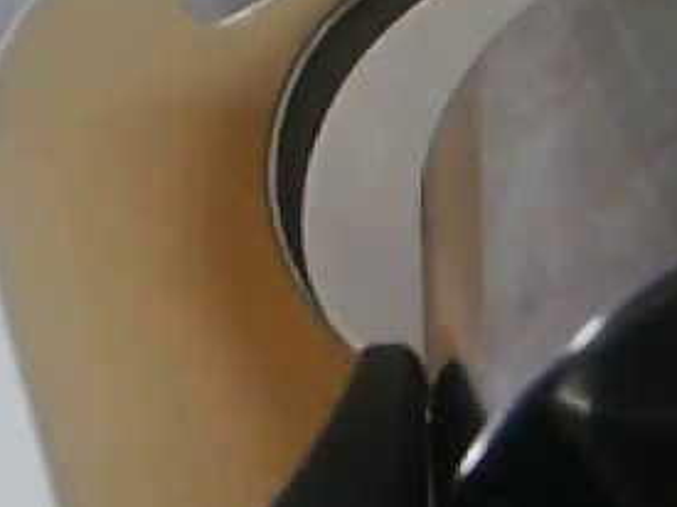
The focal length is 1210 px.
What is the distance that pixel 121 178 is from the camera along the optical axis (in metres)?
0.306

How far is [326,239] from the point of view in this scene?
32.0 centimetres

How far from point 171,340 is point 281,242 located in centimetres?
5.4

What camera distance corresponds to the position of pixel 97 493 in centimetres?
23.9

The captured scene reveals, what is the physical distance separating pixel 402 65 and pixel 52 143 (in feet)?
0.311

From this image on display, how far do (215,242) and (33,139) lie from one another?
64 mm

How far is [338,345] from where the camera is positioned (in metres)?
0.357

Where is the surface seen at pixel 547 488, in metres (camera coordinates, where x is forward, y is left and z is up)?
(0.091, -0.015, -0.017)

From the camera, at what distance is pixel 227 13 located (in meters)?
0.330

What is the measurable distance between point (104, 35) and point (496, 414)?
227 mm

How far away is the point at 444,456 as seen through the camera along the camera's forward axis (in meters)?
0.106

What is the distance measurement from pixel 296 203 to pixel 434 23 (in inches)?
2.42

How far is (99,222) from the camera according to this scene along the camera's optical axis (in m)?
0.292

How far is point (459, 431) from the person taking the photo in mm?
102

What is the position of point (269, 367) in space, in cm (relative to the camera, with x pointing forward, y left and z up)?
(32.2, 1.8, -2.9)

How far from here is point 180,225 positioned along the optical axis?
0.322 meters

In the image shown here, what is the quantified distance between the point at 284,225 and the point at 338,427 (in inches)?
9.03

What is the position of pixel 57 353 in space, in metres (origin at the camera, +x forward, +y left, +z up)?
(0.256, 0.057, -0.020)
